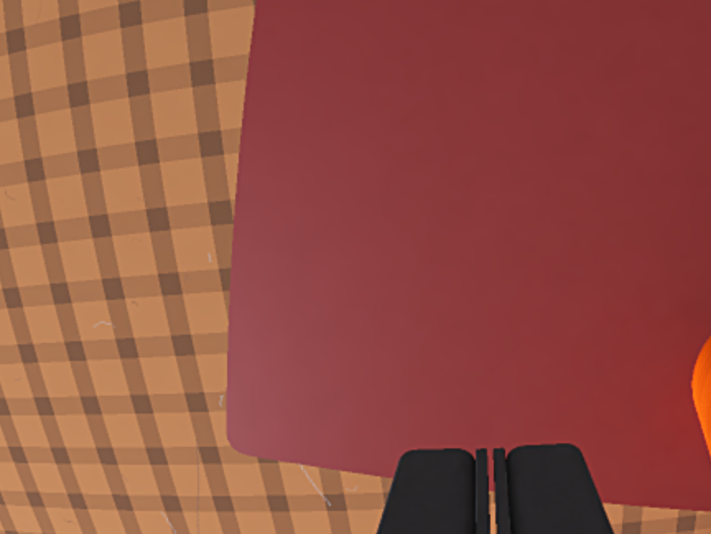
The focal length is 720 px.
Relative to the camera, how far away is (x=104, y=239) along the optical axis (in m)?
0.27

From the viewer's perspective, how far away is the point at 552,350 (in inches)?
10.25

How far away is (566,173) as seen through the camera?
240 mm

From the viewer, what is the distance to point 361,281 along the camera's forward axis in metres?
0.26

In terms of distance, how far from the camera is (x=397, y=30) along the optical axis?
0.23m

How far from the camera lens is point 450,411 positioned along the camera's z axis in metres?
0.27

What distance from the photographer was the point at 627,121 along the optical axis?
0.757ft

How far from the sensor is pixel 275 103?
0.25 meters

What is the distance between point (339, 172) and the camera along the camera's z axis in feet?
0.82
